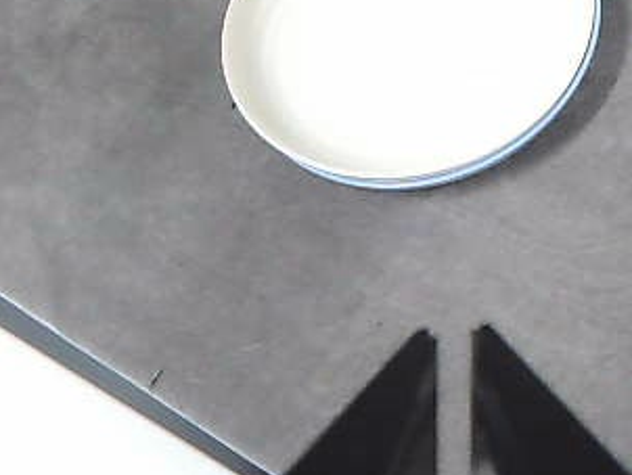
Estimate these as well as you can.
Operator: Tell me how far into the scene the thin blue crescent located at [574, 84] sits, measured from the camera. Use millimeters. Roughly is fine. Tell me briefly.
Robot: Looks like 460mm.
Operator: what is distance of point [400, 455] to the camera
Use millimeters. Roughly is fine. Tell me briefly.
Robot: About 91mm from the camera.
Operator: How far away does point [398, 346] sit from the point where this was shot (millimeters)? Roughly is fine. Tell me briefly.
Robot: About 453mm from the camera.
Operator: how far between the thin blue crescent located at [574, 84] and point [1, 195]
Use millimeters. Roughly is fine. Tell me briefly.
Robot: Around 336mm, point to point.
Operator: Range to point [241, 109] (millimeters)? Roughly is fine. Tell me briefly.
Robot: Estimated at 508mm.
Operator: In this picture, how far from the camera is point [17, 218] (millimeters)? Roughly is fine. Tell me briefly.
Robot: Point [17, 218] sits about 569mm away.
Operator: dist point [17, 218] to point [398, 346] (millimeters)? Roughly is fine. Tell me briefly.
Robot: About 245mm, straight-line.
